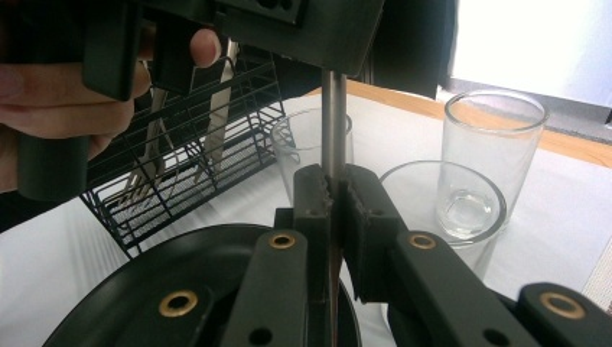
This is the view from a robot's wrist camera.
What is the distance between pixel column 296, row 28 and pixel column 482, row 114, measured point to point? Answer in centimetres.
About 21 cm.

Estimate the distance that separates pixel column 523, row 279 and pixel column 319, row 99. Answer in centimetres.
It's about 39 cm.

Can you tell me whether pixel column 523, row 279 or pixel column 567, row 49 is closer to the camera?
Should be pixel column 523, row 279.

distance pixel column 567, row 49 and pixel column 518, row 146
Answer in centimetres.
161 cm or so.

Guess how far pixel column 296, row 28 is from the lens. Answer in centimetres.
It's about 8 cm away.

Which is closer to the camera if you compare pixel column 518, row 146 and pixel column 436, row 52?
pixel column 518, row 146

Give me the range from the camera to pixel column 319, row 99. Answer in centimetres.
53 cm or so.

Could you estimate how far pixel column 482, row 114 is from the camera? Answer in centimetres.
The camera is 24 cm from pixel column 482, row 114.

